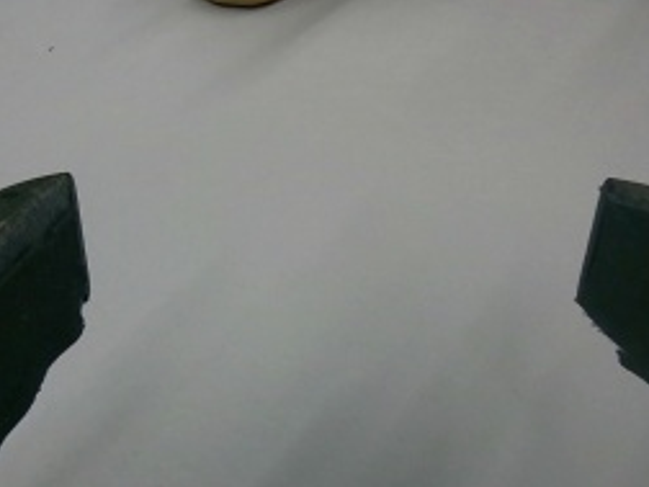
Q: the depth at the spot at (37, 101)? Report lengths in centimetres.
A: The depth is 24.5 centimetres.
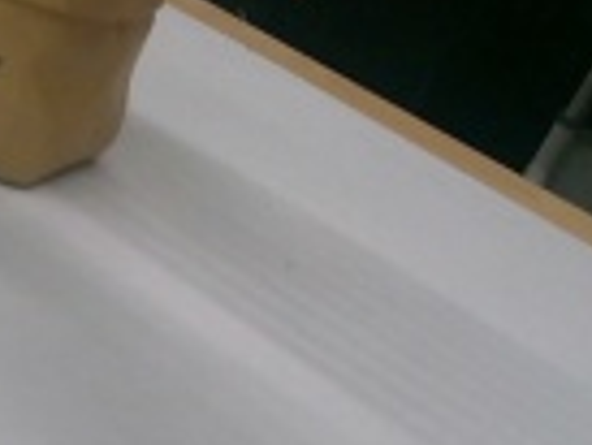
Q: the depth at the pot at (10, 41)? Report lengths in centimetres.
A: The depth is 26.2 centimetres.
